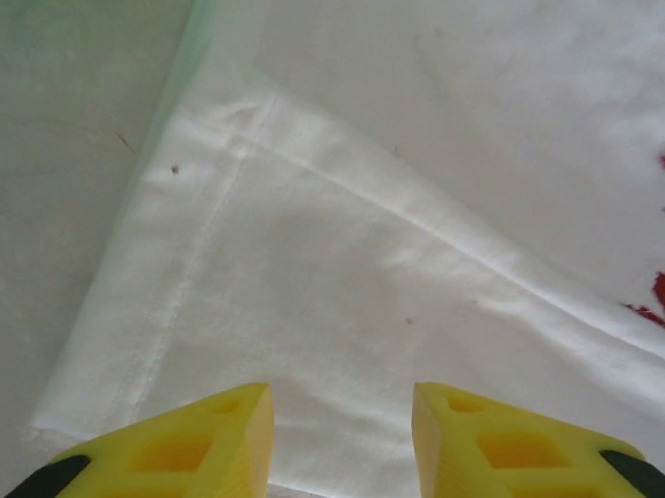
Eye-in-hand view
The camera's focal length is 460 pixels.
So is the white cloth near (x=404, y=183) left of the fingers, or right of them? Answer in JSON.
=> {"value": "right"}
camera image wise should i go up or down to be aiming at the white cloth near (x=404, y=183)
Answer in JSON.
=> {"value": "up"}
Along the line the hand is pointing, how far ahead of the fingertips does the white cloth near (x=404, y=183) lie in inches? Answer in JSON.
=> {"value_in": 2.9}
